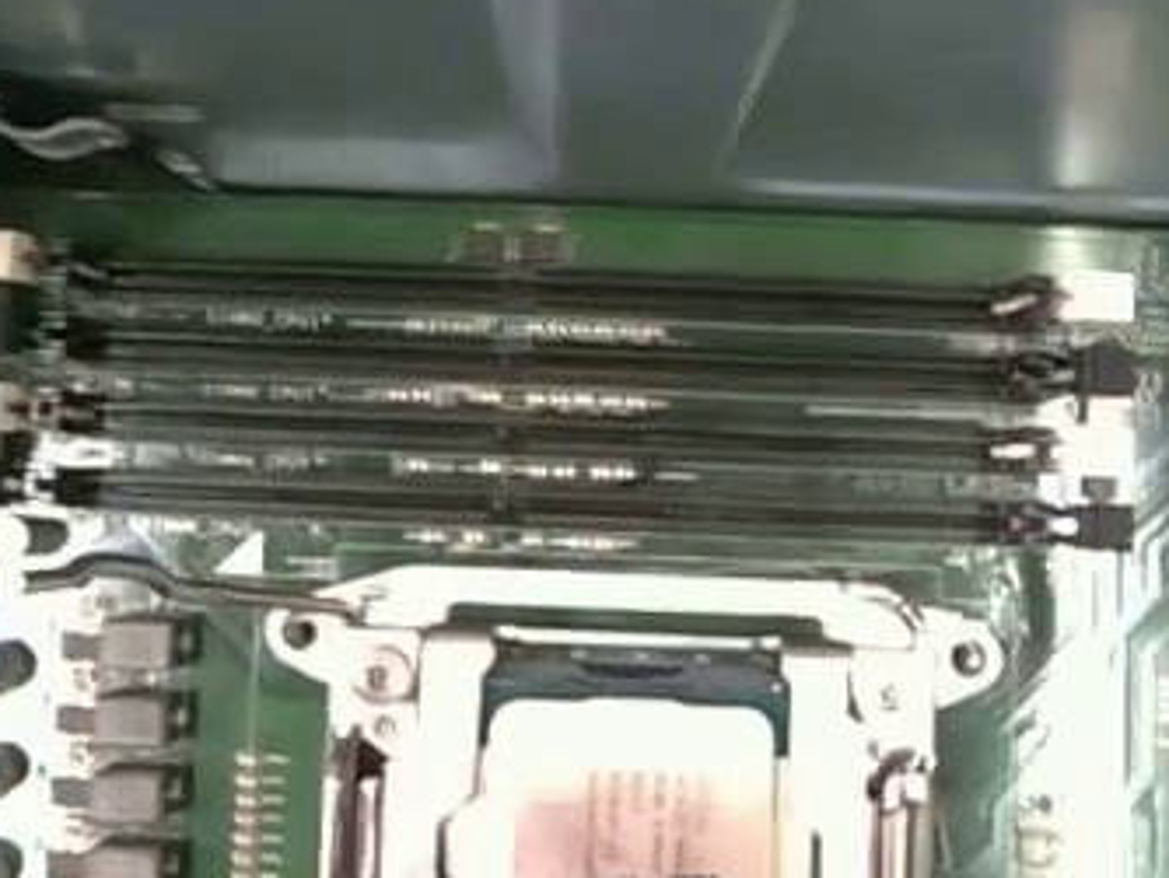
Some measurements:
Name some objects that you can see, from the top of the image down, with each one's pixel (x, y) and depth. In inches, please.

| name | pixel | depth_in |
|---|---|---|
| black RAM slot | [1027, 302] | 7.7 |
| black RAM slot | [162, 358] | 7.9 |
| black RAM slot | [754, 445] | 7.8 |
| black RAM slot | [495, 508] | 7.8 |
| black cable | [183, 589] | 7.8 |

